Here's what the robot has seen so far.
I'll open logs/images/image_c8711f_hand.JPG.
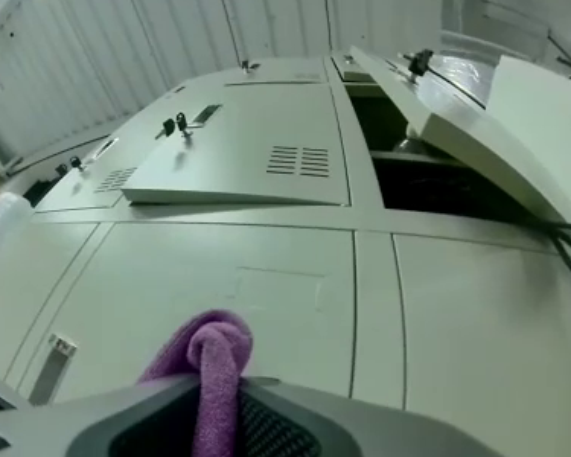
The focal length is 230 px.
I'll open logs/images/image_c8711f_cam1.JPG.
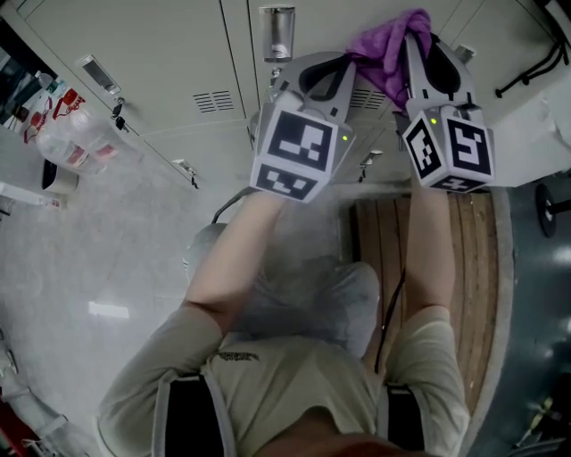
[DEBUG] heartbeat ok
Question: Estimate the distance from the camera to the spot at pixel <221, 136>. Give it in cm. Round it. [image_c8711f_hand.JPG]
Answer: 31 cm.

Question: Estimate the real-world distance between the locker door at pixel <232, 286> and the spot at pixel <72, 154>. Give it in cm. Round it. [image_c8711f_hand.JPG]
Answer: 329 cm.

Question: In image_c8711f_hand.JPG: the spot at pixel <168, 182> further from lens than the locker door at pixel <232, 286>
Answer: Yes.

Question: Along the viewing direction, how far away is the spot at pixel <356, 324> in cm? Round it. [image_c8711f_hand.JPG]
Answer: 14 cm.

